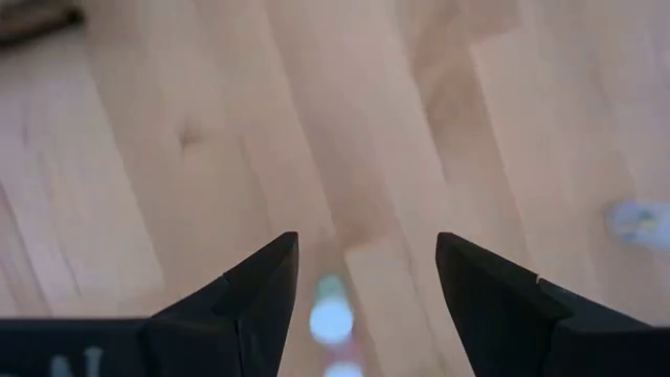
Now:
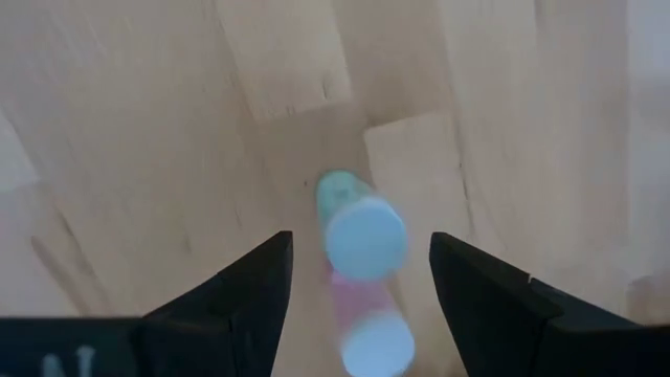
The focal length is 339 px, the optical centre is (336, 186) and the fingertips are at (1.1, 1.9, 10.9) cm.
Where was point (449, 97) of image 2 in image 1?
[395, 226]
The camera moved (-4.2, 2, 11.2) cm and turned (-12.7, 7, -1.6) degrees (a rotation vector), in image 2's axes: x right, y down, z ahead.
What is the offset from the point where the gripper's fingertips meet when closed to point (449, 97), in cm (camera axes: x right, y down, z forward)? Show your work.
Match in image 1: (395, 226)
Lens distortion: small
Corrected for the turn = (395, 226) rotated by (12.7, -7, 1.6) degrees = (353, 151)
Shift in x = 353 − 449 = -96 px
Pixels from centre = 353 − 336 = 17 px
Depth = (focal length × move right − pixels from centre × move ahead) ÷ shift = (339 × (-4.2) − 17 × 11.2) ÷ (-96) = (-1423.8 − 190.4) ÷ (-96) = -1614.2 ÷ (-96) = 16.8 cm
Right of the camera = (x − centre x) × depth ÷ focal length = (449 − 336) × 16.8 ÷ 339 = 5.6 cm
Down from the camera = (y − centre y) × depth ÷ focal length = (97 − 186) × 16.8 ÷ 339 = -4.4 cm
From the fingertips = (right, down, depth) − fingertips = (5.6, -4.4, 16.8) − (1.1, 1.9, 10.9) = (4.5, -6.3, 5.9) cm
Between the fingers? no
